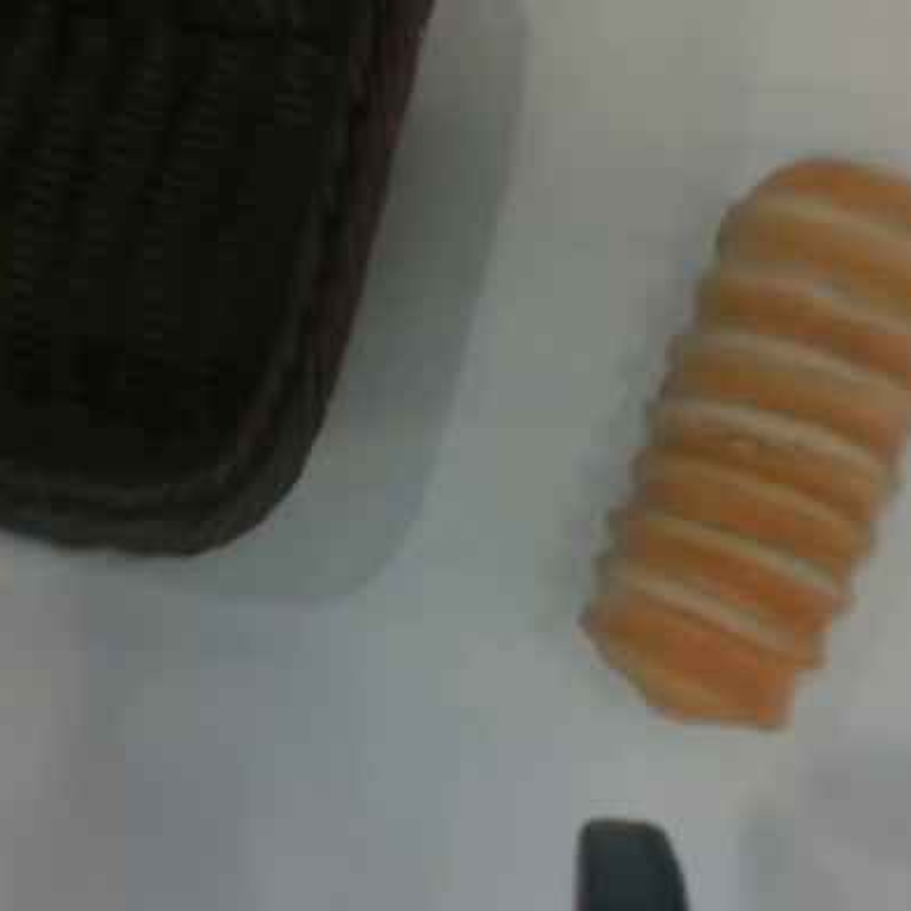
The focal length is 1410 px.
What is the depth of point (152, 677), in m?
0.407
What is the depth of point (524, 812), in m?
0.377
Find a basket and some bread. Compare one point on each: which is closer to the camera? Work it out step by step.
Basket: at (22, 256), depth ~ 43.8 cm
Bread: at (786, 412), depth ~ 34.2 cm
Depths: 34.2 < 43.8
Answer: bread
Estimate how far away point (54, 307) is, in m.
0.432
